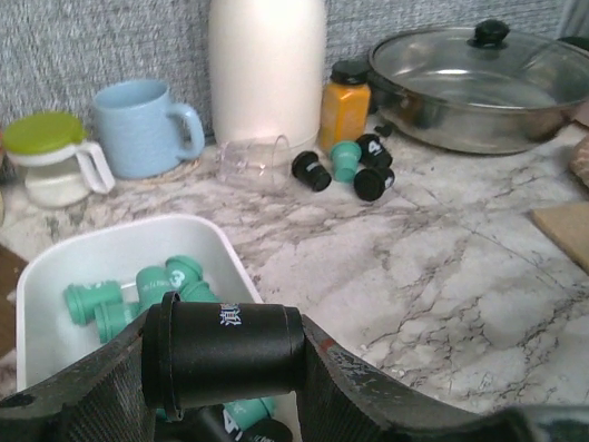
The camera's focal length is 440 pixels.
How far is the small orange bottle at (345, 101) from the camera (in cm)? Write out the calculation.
True span ≈ 8.8 cm
Edge pixels: (341, 141), (350, 60)
Apparent span = √((350 − 341)² + (141 − 60)²) = 81 px
Distance from the camera = focal length × true span ÷ apparent span = 440 × 8.8 ÷ 81 = 47.8 cm
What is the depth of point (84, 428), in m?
0.069
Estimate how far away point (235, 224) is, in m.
0.464
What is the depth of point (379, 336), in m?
0.355
